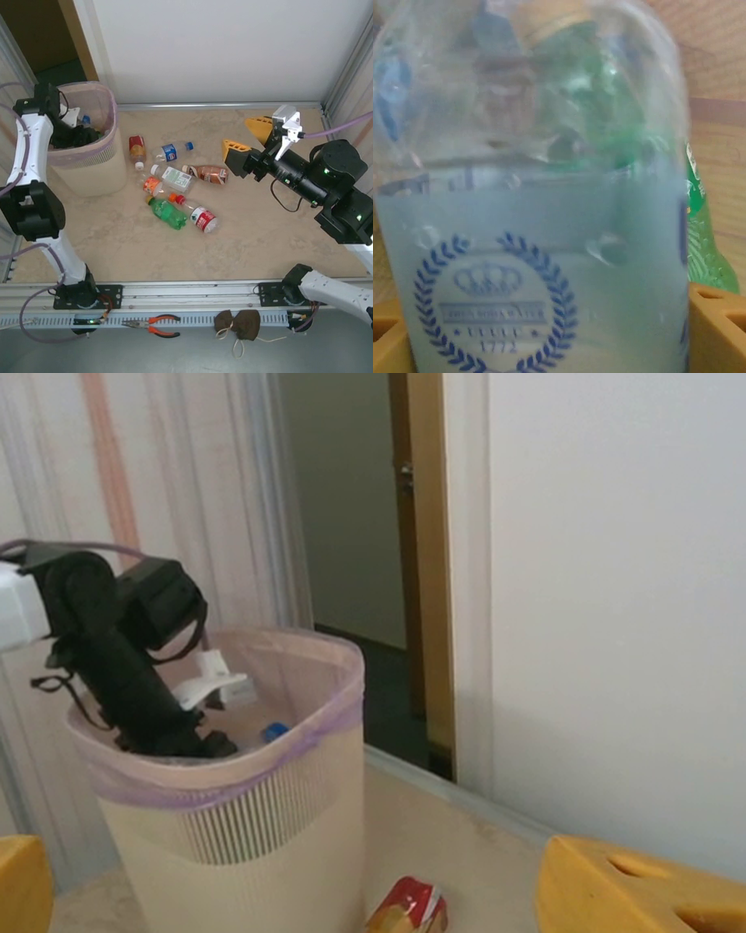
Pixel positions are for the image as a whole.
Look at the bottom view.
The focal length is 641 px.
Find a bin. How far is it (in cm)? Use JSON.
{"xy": [245, 884], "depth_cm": 53.8}
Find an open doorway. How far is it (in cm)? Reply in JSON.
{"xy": [341, 494], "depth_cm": 290.3}
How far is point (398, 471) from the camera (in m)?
2.212
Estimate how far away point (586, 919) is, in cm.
8.0
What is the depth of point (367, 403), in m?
2.594
